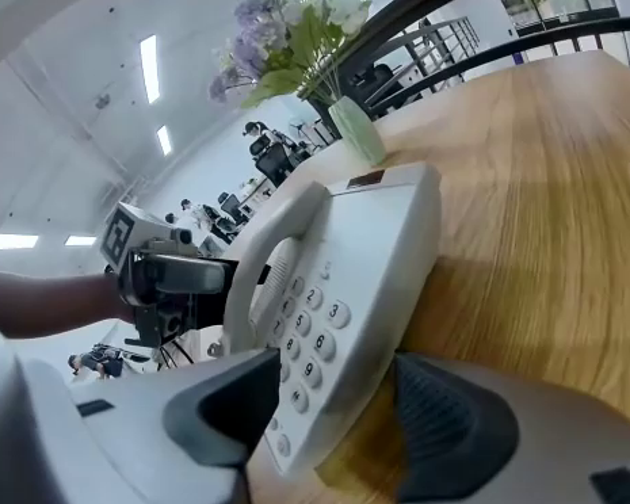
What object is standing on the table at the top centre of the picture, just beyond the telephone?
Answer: A vase of flowers
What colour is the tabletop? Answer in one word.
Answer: Brown
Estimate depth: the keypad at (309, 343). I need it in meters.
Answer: Roughly 0.120 m from the viewpoint.
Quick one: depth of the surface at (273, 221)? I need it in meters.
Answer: Roughly 0.181 m from the viewpoint.
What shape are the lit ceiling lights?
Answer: The lit ceiling lights are long, thin rectangles.
